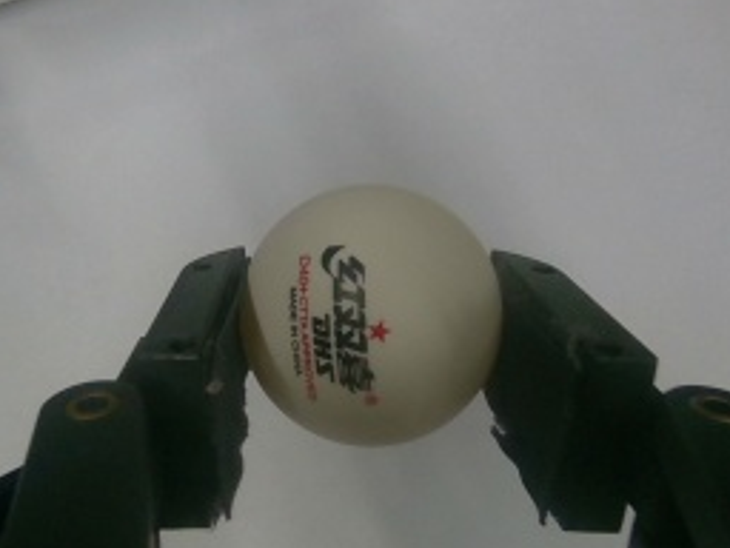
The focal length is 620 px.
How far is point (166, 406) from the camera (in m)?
0.08
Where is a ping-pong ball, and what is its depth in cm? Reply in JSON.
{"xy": [369, 301], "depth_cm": 8.2}
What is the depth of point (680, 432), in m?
0.06
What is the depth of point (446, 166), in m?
0.27
